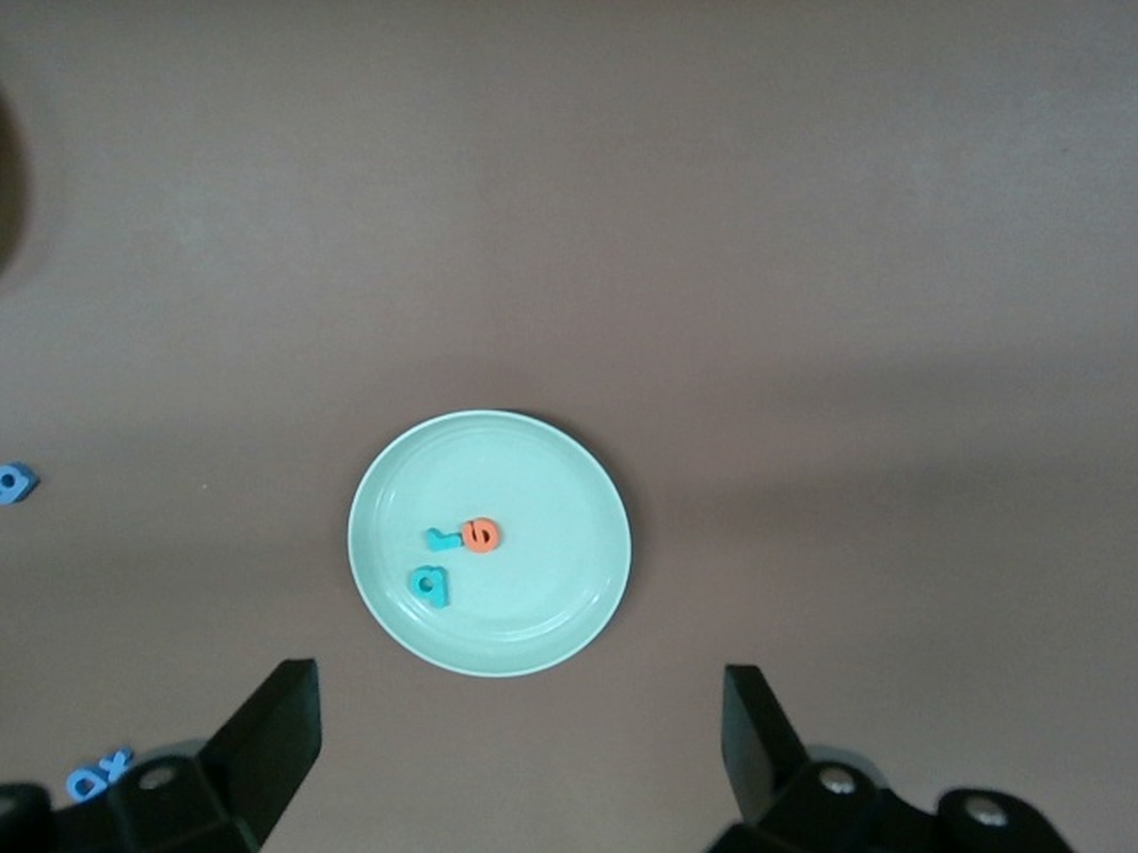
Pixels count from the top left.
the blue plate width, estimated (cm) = 19.7
